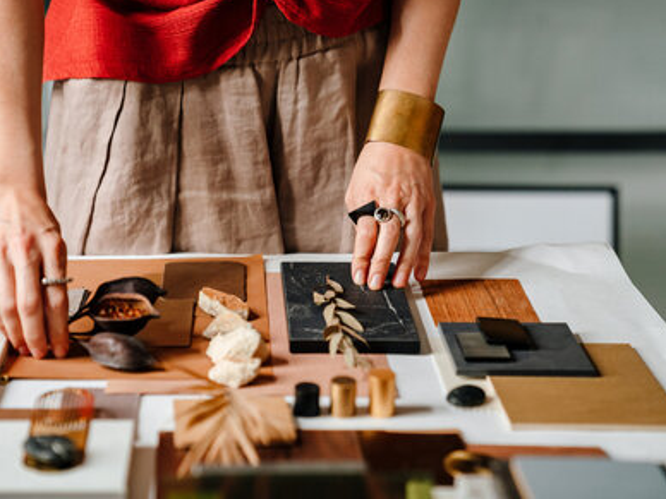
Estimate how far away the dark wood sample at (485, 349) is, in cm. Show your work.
Opposite edges: (459, 348), (508, 348)
True size ≈ 4.8 cm
Size in the image = 508 - 459 = 49 px
Focal length ≈ 850 px
Distance from the camera = focal length × true size / size in the image = 850 × 4.8 / 49 = 83.3 cm
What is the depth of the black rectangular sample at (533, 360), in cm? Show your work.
Opposite edges: (448, 349), (586, 350)
True size ≈ 13.3 cm
Size in the image = √((586 - 448)² + (350 - 349)²) = 138 px
Distance from the camera = focal length × true size / size in the image = 850 × 13.3 / 138 = 81.9 cm
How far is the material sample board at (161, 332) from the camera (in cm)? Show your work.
Opposite edges: (3, 371), (265, 262)
True size ≈ 27.1 cm
Size in the image = √((265 - 3)² + (371 - 262)²) = 284 px
Distance from the camera = focal length × true size / size in the image = 850 × 27.1 / 284 = 81.1 cm
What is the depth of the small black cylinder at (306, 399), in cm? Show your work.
Opposite edges: (306, 381), (306, 417)
True size ≈ 3.1 cm
Size in the image = 417 - 381 = 36 px
Distance from the camera = focal length × true size / size in the image = 850 × 3.1 / 36 = 73.2 cm
